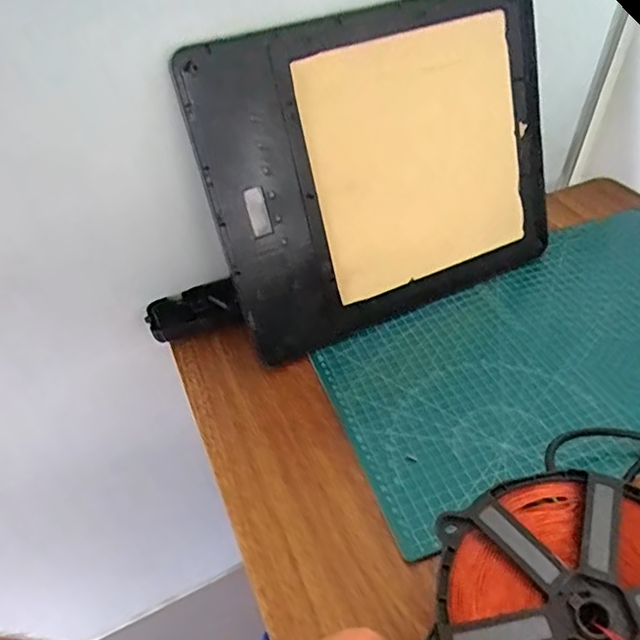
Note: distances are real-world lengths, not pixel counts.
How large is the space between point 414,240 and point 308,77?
0.18 m

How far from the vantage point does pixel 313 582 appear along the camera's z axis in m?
0.40

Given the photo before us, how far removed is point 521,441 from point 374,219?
0.24 metres

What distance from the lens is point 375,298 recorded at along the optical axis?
0.57m

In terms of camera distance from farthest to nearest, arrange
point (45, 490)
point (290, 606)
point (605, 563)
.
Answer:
point (45, 490) → point (290, 606) → point (605, 563)

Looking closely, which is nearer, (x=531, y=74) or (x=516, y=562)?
(x=516, y=562)

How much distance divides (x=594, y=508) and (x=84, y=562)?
2.423ft

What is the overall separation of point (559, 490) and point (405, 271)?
277mm

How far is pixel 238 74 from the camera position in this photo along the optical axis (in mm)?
453

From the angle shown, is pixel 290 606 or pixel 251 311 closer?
pixel 290 606

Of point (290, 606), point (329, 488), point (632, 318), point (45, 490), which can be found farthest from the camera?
point (45, 490)

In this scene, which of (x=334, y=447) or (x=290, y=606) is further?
(x=334, y=447)

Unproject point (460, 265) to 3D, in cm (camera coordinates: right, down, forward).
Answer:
(14.7, -5.7, 60.1)

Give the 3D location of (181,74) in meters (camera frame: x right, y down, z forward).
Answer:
(-0.104, -0.184, 0.433)

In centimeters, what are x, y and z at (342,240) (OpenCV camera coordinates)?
(2.1, -7.3, 53.4)

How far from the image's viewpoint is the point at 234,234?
49.9 cm

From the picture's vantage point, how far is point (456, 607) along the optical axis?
318 mm

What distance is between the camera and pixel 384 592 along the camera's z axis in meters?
0.39

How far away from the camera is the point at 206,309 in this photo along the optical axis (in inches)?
23.43

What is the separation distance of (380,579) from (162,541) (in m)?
0.58

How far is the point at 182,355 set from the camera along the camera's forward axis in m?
0.56

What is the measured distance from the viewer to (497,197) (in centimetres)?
59.3

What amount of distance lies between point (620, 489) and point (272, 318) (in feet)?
1.01
